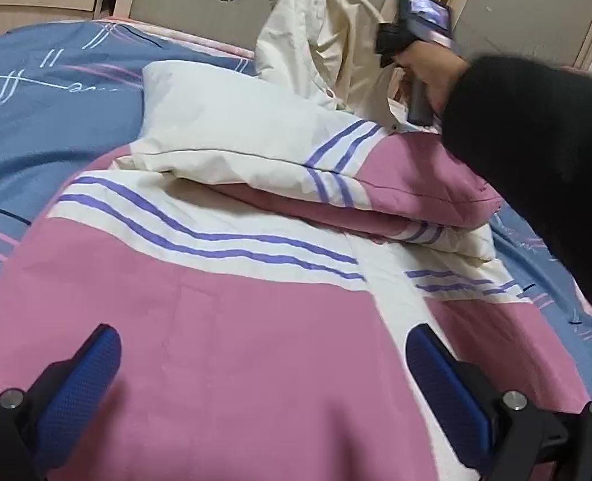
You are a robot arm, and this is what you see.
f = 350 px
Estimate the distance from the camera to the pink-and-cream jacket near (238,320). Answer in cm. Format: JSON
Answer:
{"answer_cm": 19.5}
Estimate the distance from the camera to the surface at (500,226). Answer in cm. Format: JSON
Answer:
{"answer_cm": 64.3}
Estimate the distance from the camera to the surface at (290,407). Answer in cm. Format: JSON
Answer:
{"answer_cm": 16.3}
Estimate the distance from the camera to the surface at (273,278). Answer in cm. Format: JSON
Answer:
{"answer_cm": 23.8}
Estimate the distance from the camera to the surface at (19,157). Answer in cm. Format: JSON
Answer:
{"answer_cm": 20.1}
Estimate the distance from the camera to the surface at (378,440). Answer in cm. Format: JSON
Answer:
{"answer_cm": 16.7}
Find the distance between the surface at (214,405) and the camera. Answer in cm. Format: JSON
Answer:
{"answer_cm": 14.6}
